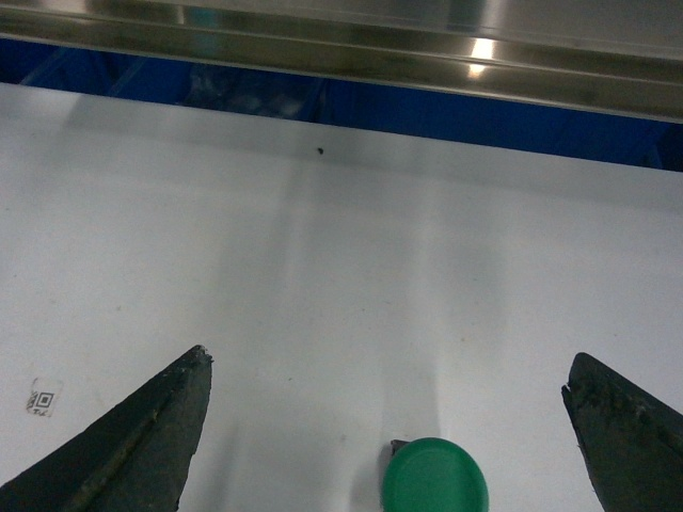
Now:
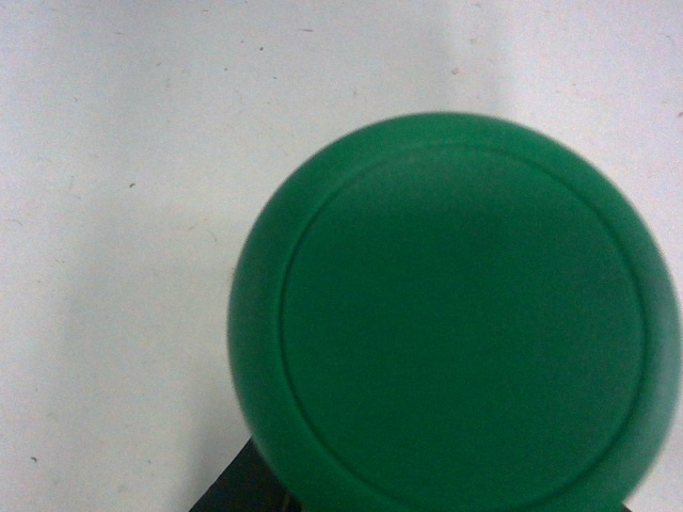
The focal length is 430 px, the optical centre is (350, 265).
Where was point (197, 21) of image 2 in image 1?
[324, 281]
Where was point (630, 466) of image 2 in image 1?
on the gripper
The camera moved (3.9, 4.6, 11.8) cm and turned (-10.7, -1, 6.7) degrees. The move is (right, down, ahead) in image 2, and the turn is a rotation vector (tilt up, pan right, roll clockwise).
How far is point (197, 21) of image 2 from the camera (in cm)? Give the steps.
Same point in image 1: (324, 281)
Lens distortion: small
Without the rotation = (324, 281) rotated by (10.7, 1, -6.7) degrees = (329, 203)
Shift in y = 203 - 21 = 182 px
Pixels from centre = 203 - 265 = -62 px
Depth = (focal length * move down - pixels from centre * move ahead) / shift = (430 * 4.6 - (-62) * 11.8) / 182 = (1978 - (-731.6)) / 182 = 2709.6 / 182 = 14.9 cm
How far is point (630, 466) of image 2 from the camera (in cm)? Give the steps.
Same point in image 1: it moves with the camera, so can't triangulate
Estimated depth: about 5.7 cm
